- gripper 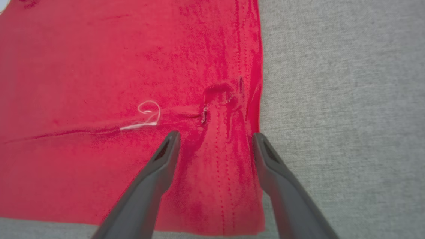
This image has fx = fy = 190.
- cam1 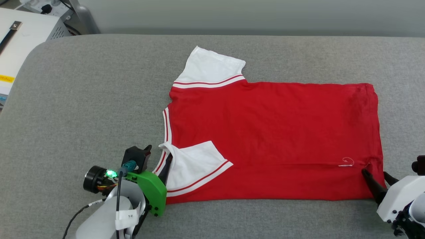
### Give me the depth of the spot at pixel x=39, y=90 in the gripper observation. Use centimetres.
16.1 centimetres

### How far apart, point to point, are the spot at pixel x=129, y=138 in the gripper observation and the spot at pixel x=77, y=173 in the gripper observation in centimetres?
5.0 centimetres

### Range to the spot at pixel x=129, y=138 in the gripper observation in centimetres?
12.7 centimetres

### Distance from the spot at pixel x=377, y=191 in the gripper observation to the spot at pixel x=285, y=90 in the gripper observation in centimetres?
7.3 centimetres

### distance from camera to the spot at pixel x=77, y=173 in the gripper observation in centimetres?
13.2 centimetres

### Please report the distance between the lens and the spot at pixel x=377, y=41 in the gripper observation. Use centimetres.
11.1 centimetres

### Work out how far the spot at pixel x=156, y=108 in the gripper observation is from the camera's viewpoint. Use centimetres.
12.8 centimetres

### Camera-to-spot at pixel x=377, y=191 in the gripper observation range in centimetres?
9.5 centimetres

